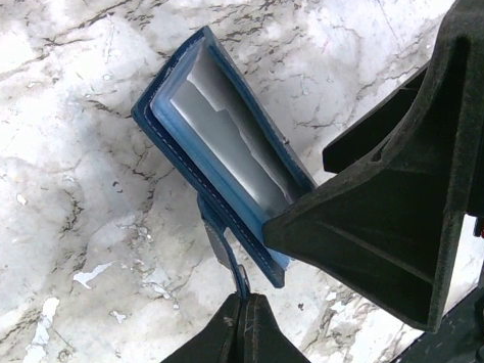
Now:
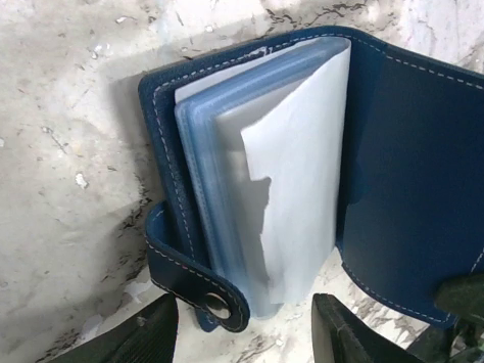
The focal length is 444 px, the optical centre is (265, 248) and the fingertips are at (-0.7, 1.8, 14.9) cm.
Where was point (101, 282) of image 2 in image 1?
[52, 273]
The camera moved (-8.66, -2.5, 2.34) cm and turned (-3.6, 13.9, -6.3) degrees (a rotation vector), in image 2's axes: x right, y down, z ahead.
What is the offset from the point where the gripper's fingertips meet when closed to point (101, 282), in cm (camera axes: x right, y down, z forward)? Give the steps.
Match in image 1: (52, 273)
Lens distortion: small
With the camera's turn undone = (52, 273) rotated by (3.6, -13.9, 6.3) degrees = (-101, 213)
Shift in x = -101 − 101 = -202 px
Pixels from centre = -101 − 265 = -366 px
Depth = (focal length × move right − pixels from centre × move ahead) ÷ shift = (444 × (-8.66) − (-366) × 2.34) ÷ (-202) = (-3845.04 − (-856.44)) ÷ (-202) = -2988.6 ÷ (-202) = 14.8 cm
Right of the camera = (x − centre x) × depth ÷ focal length = (101 − 265) × 14.8 ÷ 444 = -5.5 cm
Down from the camera = (y − centre y) × depth ÷ focal length = (282 − 248) × 14.8 ÷ 444 = 1.1 cm
From the fingertips = (right, down, depth) − fingertips = (-5.5, 1.1, 14.8) − (-0.7, 1.8, 14.9) = (-4.8, -0.7, -0.1) cm
Would the fingertips close on that exact spot? maybe
